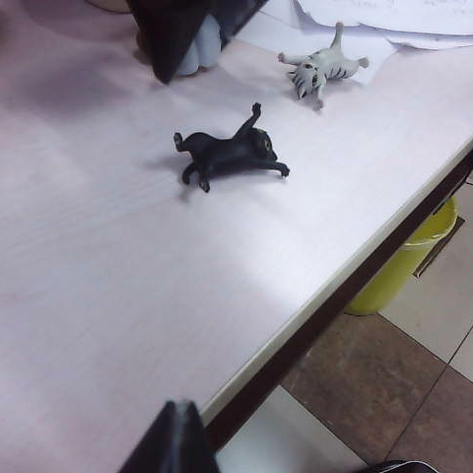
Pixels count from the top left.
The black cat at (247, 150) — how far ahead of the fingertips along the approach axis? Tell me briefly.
Estimated 162 mm.
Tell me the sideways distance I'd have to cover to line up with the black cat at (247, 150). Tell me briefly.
19 mm right or so.
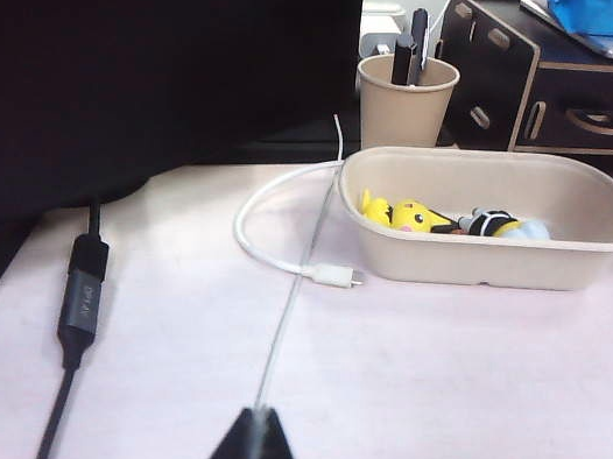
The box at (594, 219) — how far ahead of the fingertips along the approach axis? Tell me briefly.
Estimated 246 mm.
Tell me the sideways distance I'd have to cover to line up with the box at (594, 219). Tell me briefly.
195 mm right or so.
